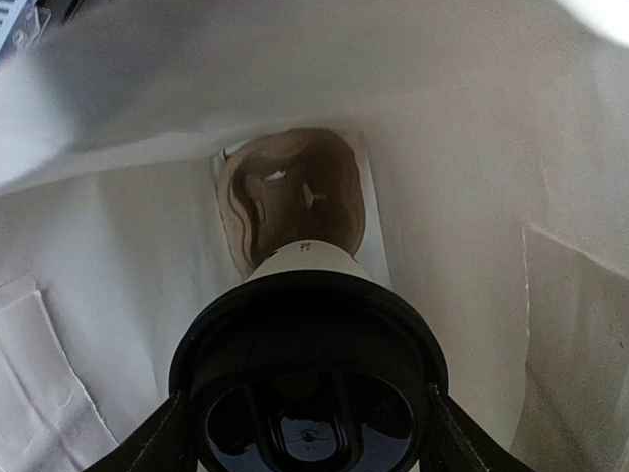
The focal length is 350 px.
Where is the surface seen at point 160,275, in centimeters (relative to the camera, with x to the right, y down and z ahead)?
(-12.3, 3.1, 25.6)

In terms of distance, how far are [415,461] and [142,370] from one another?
0.250 metres

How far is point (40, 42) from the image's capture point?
179 millimetres

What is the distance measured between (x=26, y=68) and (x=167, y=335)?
0.248 metres

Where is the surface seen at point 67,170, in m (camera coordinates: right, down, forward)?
(-0.185, -0.049, 0.210)

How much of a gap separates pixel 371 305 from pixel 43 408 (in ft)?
0.996

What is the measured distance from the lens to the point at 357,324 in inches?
3.25

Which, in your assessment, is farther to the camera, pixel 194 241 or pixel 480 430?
pixel 194 241

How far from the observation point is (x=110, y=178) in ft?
0.747

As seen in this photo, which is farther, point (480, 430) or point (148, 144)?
point (148, 144)

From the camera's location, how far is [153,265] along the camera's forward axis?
0.252 metres

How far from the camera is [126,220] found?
23.8cm

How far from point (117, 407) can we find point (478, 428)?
292 millimetres

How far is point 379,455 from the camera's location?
0.081 metres

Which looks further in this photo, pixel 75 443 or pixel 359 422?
pixel 75 443

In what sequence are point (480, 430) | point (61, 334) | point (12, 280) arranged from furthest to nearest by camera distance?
1. point (61, 334)
2. point (12, 280)
3. point (480, 430)

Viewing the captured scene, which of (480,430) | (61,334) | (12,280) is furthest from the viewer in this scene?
(61,334)

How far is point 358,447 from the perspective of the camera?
81 mm

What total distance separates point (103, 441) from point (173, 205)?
22.7cm

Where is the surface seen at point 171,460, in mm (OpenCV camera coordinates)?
(-38, 61, 74)

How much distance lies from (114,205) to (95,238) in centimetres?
2.9

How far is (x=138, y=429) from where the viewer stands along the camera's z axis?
6.7cm

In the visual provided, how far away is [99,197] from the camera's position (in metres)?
0.225
